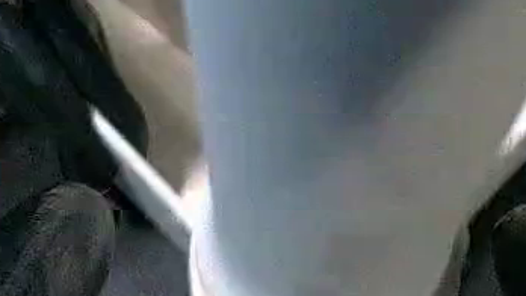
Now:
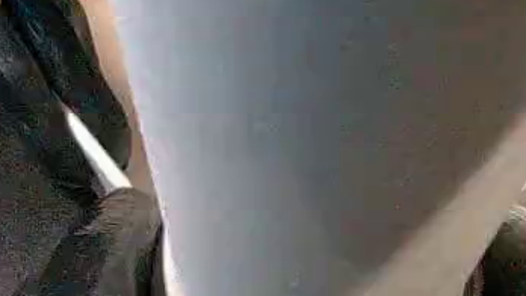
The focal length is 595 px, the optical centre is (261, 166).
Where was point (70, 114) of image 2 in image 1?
[94, 111]
